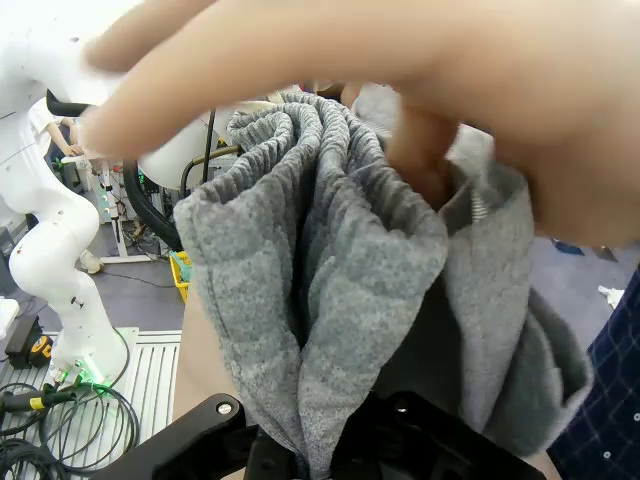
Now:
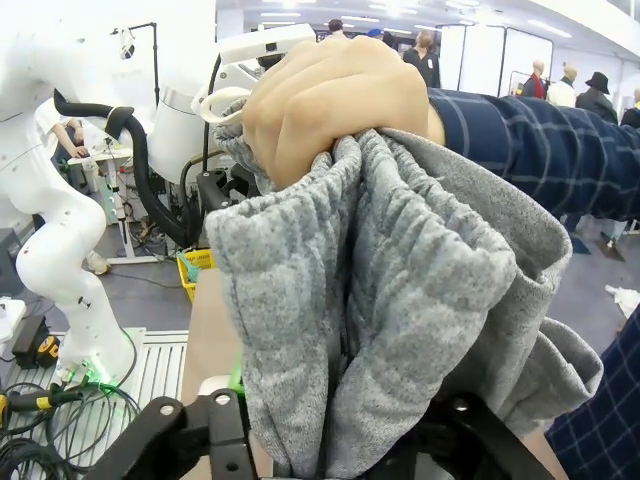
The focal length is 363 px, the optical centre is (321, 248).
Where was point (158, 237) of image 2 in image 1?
[151, 236]
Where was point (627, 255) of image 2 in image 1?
[620, 256]
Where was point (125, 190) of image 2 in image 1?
[118, 189]
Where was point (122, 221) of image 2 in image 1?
[115, 220]
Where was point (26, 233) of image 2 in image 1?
[19, 232]
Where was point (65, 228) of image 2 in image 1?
[58, 227]
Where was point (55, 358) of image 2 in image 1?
[48, 358]
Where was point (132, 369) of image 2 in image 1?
[125, 369]
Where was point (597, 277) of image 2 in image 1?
[591, 278]
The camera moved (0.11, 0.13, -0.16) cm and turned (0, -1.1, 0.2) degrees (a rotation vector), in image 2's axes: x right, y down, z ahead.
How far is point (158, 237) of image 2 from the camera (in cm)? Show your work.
In image 1: (151, 236)
Lens distortion: too large to triangulate
Depth ≈ 255.1 cm
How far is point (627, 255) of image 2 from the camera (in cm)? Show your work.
In image 1: (620, 256)
Lens distortion: too large to triangulate
Depth ≈ 269.2 cm
